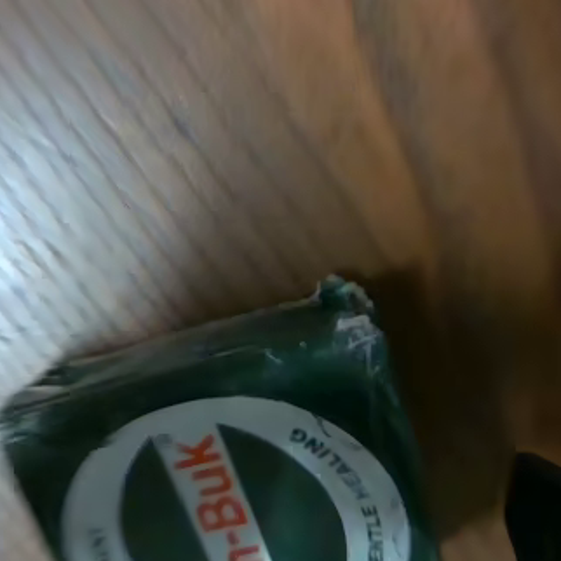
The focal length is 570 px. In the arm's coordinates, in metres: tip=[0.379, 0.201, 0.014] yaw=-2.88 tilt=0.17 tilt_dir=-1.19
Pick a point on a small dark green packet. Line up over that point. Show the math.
Small dark green packet: at (211, 452)
Going straight down, the gripper lands at: (230, 518)
Error right in the image ≈ -0.002 m
Error up in the image ≈ 0.016 m
Image right, in the arm's axes = (cos(yaw), sin(yaw)) = (cos(-2.88), sin(-2.88)) = (-0.966, -0.259)
Image up, in the arm's axes = (-sin(yaw), cos(yaw)) = (0.259, -0.966)
Move = error right × image right + error up × image up = -0.002 × (-0.966, -0.259) + 0.016 × (0.259, -0.966) = (0.006, -0.015) m
Goal = tip + move = (0.379, 0.201) + (0.006, -0.015) = (0.385, 0.186) m
Length of the move = √(0.006² + (-0.015)²) = 0.016 m
Lined up before moving (within 0.02 m)? 0.016 < 0.02, so yes
